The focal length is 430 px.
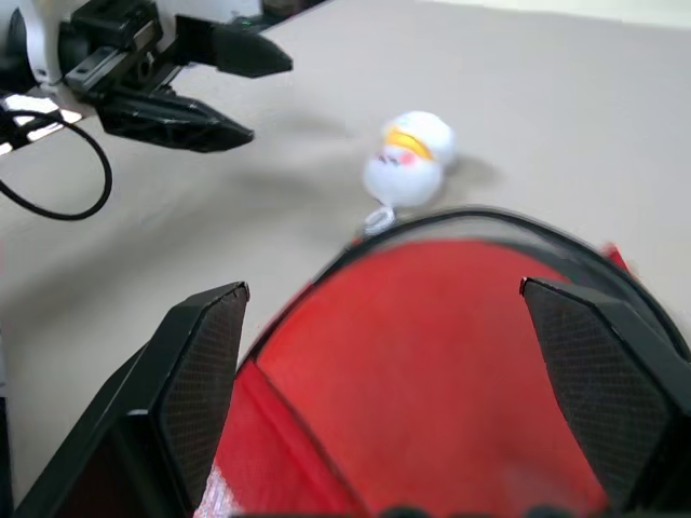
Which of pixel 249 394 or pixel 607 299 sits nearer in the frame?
pixel 607 299

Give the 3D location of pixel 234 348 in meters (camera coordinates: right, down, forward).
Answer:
(-0.023, 0.020, 0.093)

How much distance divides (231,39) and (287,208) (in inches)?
4.61

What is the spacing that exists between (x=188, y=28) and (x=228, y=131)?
0.098m

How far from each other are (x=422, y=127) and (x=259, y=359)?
167mm

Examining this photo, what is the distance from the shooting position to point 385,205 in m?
0.282

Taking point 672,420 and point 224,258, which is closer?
point 672,420

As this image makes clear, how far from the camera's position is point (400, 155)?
0.847 feet

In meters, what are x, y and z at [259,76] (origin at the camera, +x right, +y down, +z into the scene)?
(-0.056, -0.127, 0.295)

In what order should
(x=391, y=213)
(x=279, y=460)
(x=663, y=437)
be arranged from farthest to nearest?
(x=391, y=213)
(x=279, y=460)
(x=663, y=437)

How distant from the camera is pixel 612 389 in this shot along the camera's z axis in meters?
0.072

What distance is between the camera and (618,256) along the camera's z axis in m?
0.216

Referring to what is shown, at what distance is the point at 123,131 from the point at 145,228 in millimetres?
131

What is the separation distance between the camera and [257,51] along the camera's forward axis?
0.904 ft

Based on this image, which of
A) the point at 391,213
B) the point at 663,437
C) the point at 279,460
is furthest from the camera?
the point at 391,213

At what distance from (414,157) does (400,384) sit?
14.1 cm

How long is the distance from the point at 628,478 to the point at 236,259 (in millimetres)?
255

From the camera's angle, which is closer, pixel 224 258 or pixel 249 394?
pixel 249 394

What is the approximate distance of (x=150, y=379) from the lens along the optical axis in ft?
0.210

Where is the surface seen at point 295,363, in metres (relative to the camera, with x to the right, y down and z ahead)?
(-0.021, 0.049, 0.198)

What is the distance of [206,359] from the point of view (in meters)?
0.076

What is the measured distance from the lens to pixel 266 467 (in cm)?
17.2

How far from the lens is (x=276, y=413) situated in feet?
0.608
